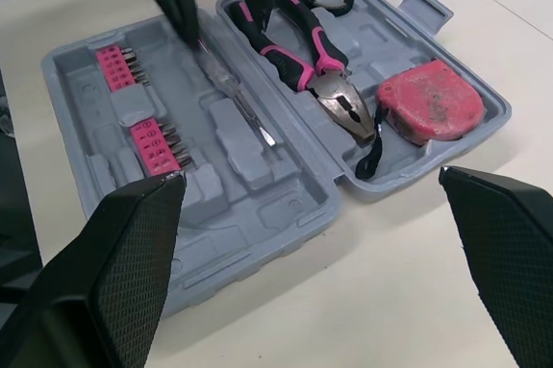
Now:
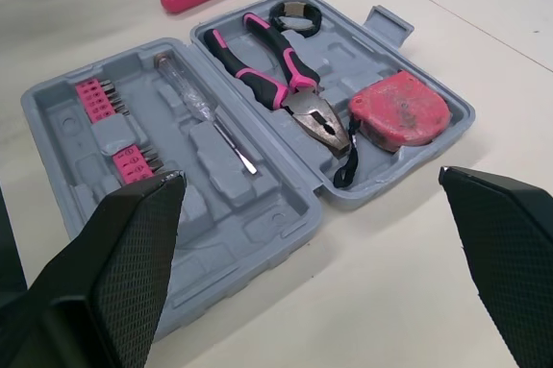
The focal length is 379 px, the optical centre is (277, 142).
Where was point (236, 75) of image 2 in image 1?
[261, 52]
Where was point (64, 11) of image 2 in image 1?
out of view
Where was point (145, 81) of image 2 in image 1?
[168, 51]
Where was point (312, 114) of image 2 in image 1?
[337, 99]
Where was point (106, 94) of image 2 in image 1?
[126, 63]
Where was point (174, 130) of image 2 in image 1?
[194, 105]
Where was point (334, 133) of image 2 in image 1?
[359, 120]
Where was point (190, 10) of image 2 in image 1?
out of view
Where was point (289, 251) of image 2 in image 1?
[303, 240]
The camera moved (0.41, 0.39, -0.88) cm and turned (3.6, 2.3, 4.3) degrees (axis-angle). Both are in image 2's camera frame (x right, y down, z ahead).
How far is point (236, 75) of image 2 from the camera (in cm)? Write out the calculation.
In image 1: (261, 52)
Lens distortion: small
Without the rotation = (261, 52) rotated by (-3.6, -2.3, -4.3) degrees = (240, 79)
Shift in x = 240 - 236 = 4 px, too small to triangulate
Depth by eye: about 28.1 cm
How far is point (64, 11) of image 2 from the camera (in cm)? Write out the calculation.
In image 1: out of view, so can't triangulate
Depth by eye: about 37.8 cm
